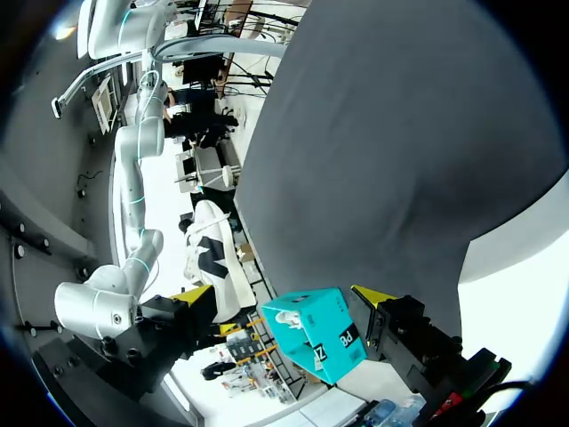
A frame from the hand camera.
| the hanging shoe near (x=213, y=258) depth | 0.341 meters. |
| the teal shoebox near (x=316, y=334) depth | 0.436 meters. |
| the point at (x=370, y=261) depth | 0.398 meters. |
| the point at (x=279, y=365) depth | 2.761 meters. |
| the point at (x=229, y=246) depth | 0.366 meters. |
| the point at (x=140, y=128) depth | 0.440 meters. |
